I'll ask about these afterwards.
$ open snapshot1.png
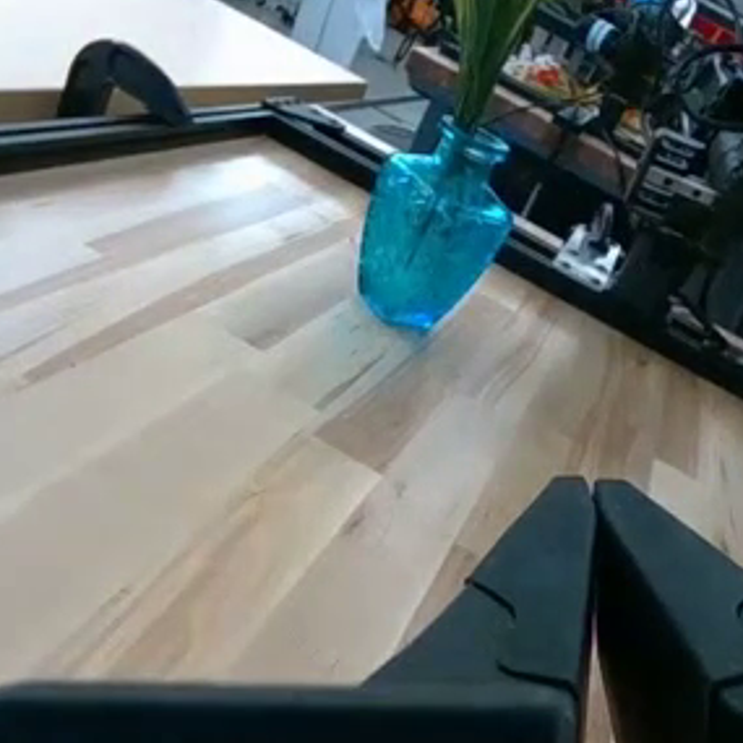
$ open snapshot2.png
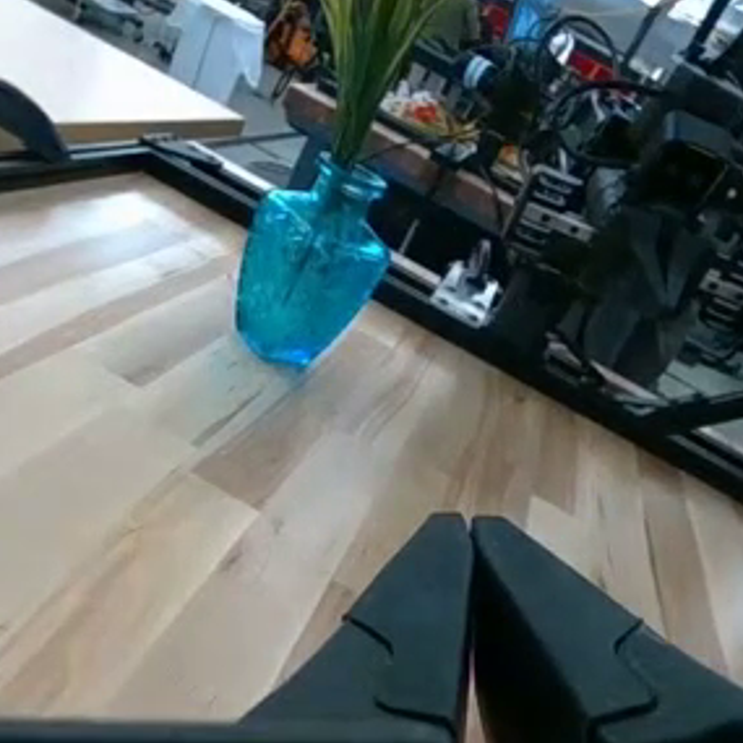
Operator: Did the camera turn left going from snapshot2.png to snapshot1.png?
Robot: yes
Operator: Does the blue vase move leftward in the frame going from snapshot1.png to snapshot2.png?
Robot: yes
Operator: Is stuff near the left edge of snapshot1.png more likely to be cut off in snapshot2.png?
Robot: yes
